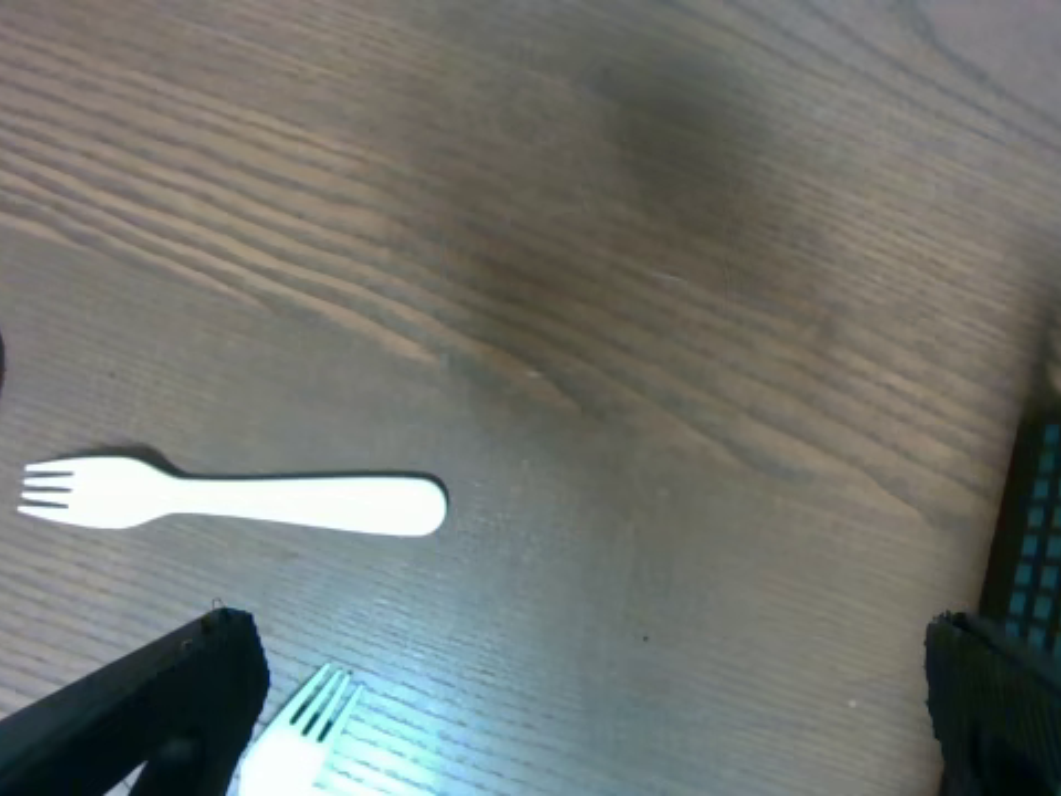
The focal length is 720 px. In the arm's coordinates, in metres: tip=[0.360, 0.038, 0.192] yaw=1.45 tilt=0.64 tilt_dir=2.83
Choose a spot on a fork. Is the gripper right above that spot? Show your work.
Fork: pixel (111, 494)
Where the gripper would land: (513, 564)
Offset right in the image ~ -0.155 m
Offset up in the image ~ 0.025 m
Image right, in the arm's axes = (cos(yaw), sin(yaw)) = (cos(1.45), sin(1.45)) = (0.121, 0.993)
Image up, in the arm's axes = (-sin(yaw), cos(yaw)) = (-0.993, 0.121)
Move = offset right * image right + offset up * image up = -0.155 * (0.121, 0.993) + 0.025 * (-0.993, 0.121) = (-0.044, -0.151) m
Goal = tip + move = (0.360, 0.038) + (-0.044, -0.151) = (0.316, -0.113) m
Length of the move = sqrt((-0.044)**2 + (-0.151)**2) = 0.157 m
Lined up (within 0.02 m)? 0.157 >= 0.02, so no
